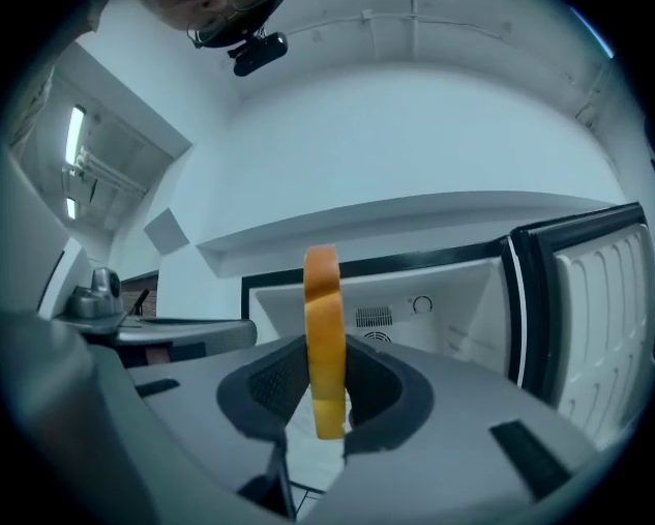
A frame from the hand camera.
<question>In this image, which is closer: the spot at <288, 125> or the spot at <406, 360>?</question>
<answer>The spot at <406, 360>.</answer>
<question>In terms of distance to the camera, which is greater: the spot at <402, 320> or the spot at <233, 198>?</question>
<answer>The spot at <233, 198>.</answer>
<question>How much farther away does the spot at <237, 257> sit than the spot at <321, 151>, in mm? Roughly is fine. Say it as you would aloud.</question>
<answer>One hundred seventy millimetres.</answer>
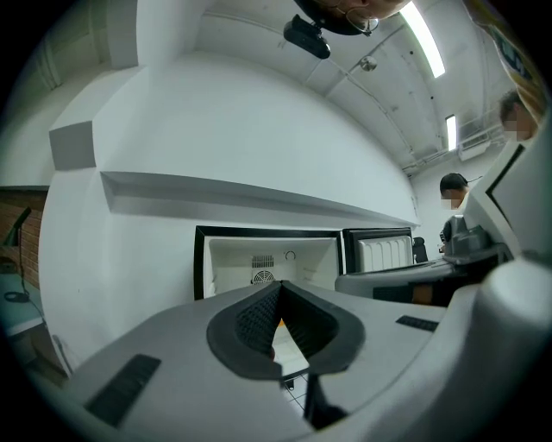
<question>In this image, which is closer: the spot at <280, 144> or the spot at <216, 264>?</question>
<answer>The spot at <216, 264>.</answer>
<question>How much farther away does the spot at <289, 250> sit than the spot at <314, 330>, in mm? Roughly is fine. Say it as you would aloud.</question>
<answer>Four hundred eighty-three millimetres.</answer>
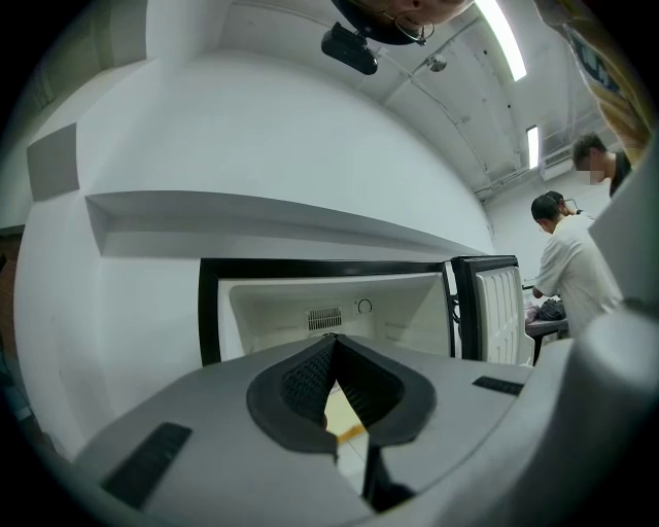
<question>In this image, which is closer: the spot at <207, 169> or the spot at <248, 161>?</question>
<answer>The spot at <207, 169>.</answer>
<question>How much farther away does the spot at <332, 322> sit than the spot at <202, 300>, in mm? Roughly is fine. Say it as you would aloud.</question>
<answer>Two hundred fifty-seven millimetres.</answer>
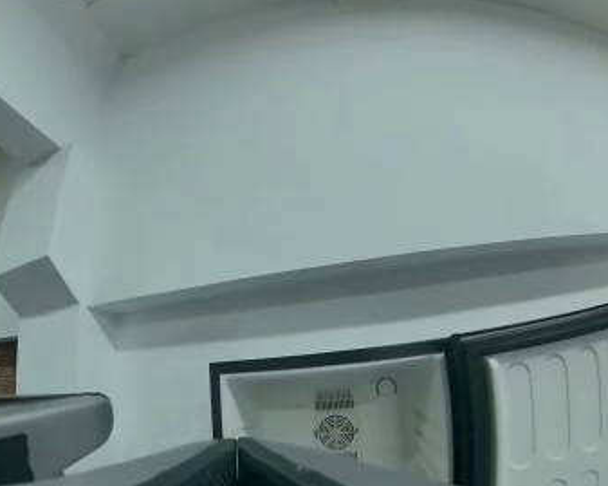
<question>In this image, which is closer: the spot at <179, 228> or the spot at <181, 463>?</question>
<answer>The spot at <181, 463>.</answer>
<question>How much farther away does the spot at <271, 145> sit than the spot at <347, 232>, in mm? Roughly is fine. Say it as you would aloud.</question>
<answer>One hundred fifty-one millimetres.</answer>
